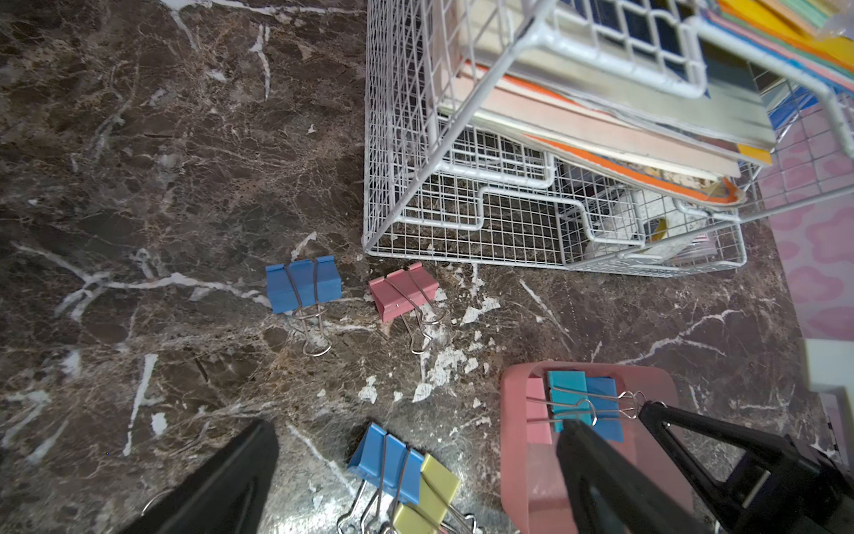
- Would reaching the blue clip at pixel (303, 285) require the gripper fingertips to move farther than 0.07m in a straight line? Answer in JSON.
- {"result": true}
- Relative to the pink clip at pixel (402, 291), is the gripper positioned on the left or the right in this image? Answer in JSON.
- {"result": "right"}
